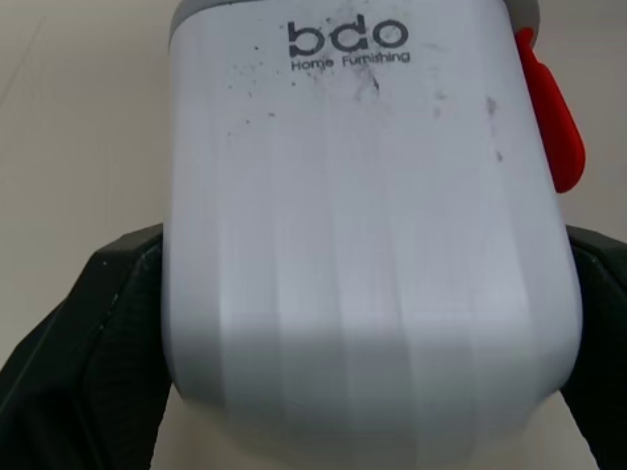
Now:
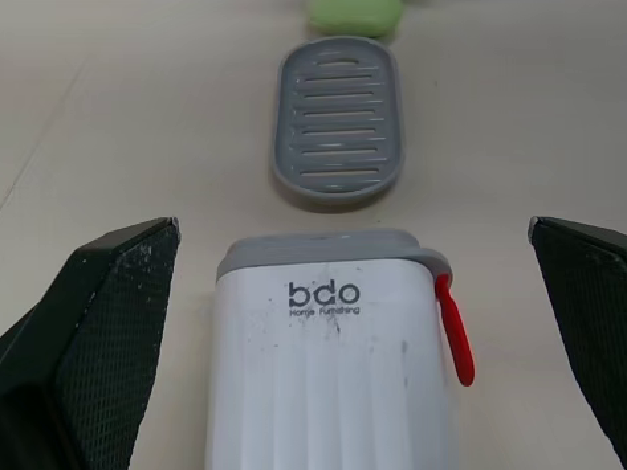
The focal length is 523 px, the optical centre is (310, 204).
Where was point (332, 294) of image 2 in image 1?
moved
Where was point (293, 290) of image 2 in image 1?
moved
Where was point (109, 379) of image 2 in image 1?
on the gripper
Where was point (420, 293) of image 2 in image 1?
moved
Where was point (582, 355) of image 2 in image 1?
on the gripper
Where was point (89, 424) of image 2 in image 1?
on the gripper
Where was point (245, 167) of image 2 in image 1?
hidden
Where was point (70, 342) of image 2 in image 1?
on the gripper
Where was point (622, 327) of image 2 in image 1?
on the gripper
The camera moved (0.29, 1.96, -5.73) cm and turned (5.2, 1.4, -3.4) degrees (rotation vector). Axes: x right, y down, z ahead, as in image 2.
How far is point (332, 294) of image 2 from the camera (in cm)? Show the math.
In image 1: it moved, so can't triangulate
Depth by eye ≈ 14.1 cm
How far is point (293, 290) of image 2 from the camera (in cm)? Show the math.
In image 1: it moved, so can't triangulate
Depth by eye ≈ 14.3 cm
